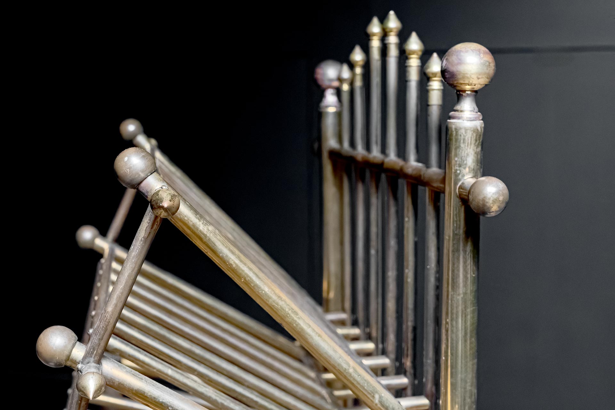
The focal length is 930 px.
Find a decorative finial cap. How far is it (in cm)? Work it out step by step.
Pixel: (468, 67)
Endpoints: (441, 69), (495, 64)
Apparent span = √((495 - 441)² + (69 - 64)²) = 54 px
Actual span ≈ 6.3 cm
Depth = focal length · actual span / apparent span = 930 · 6.3 / 54 = 108.5 cm
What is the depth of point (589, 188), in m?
1.851
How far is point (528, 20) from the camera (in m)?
1.832
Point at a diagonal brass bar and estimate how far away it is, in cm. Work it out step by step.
Pixel: (206, 302)
Endpoints: (95, 240), (304, 354)
Apparent span = √((304 - 95)² + (354 - 240)²) = 238 px
Actual span ≈ 39.7 cm
Depth = focal length · actual span / apparent span = 930 · 39.7 / 238 = 155.1 cm
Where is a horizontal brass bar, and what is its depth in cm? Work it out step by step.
Pixel: (394, 167)
Endpoints: (329, 148), (443, 181)
Apparent span = √((443 - 329)² + (181 - 148)²) = 119 px
Actual span ≈ 16.8 cm
Depth = focal length · actual span / apparent span = 930 · 16.8 / 119 = 131.3 cm
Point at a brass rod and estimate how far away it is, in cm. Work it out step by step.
Pixel: (392, 195)
Endpoints: (390, 372), (392, 13)
Apparent span = √((392 - 390)² + (372 - 13)²) = 359 px
Actual span ≈ 54.4 cm
Depth = focal length · actual span / apparent span = 930 · 54.4 / 359 = 140.9 cm
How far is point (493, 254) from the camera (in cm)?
194.4
